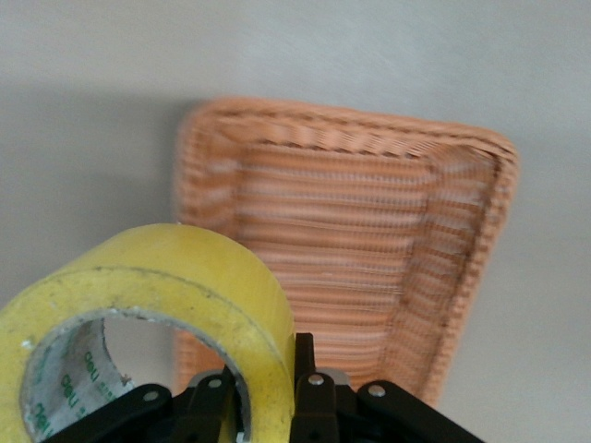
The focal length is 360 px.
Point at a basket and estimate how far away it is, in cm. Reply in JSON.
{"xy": [369, 240], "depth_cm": 33.0}
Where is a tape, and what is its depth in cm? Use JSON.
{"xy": [195, 286], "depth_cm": 10.2}
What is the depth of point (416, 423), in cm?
9.4
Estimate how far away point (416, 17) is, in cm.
26.9
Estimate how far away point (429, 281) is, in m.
0.324
